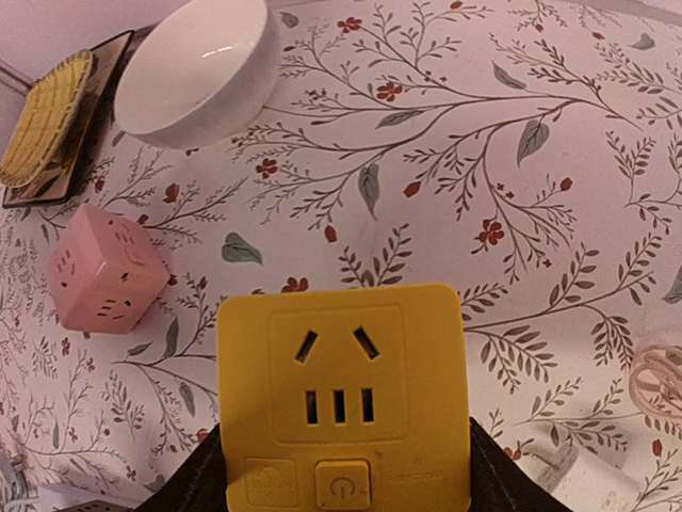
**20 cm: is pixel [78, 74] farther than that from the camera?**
Yes

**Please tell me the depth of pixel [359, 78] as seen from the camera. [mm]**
Roughly 217 mm

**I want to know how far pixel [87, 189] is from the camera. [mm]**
Roughly 284 mm

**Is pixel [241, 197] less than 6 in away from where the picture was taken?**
No

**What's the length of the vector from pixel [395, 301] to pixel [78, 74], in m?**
Roughly 0.440 m

